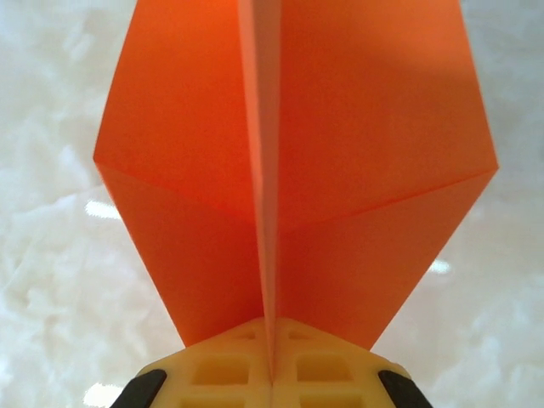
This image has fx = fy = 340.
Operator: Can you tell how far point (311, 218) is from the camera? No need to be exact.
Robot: About 8 cm
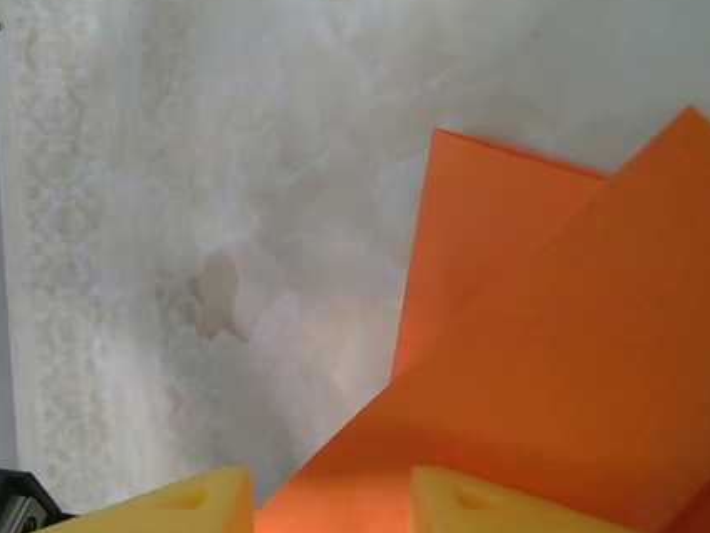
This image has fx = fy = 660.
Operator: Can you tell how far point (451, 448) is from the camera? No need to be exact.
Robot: About 8 cm
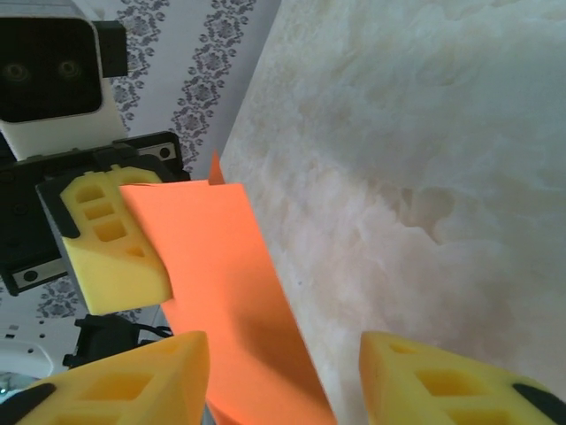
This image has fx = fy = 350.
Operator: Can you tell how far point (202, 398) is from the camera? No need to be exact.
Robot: About 9 cm
